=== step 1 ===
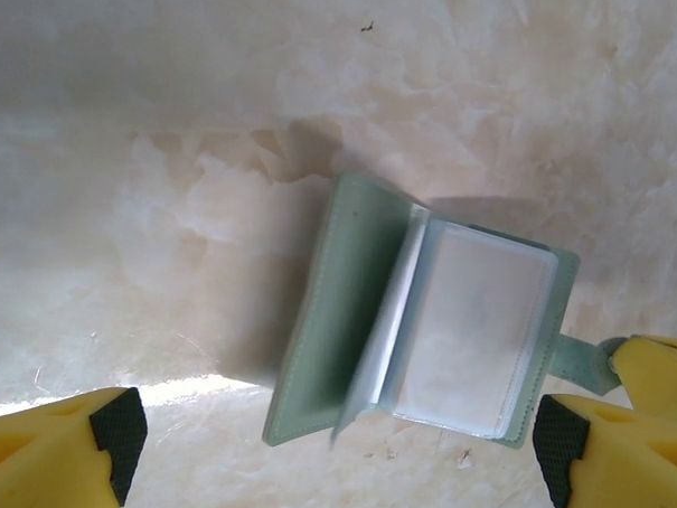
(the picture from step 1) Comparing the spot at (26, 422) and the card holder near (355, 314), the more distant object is the card holder near (355, 314).
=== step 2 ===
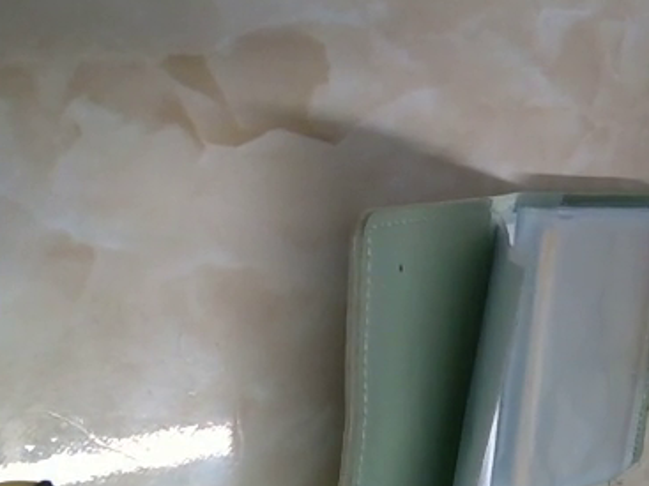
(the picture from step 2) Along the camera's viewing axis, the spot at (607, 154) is nine inches out.
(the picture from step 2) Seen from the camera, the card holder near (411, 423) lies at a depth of seven inches.
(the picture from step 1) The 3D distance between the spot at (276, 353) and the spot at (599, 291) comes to ten inches.
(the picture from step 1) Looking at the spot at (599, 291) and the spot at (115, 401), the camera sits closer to the spot at (115, 401).
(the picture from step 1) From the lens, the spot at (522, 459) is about twelve inches away.
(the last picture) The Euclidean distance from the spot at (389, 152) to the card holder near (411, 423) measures three inches.
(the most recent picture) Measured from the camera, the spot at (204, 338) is seven inches away.
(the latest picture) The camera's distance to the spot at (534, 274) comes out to seven inches.
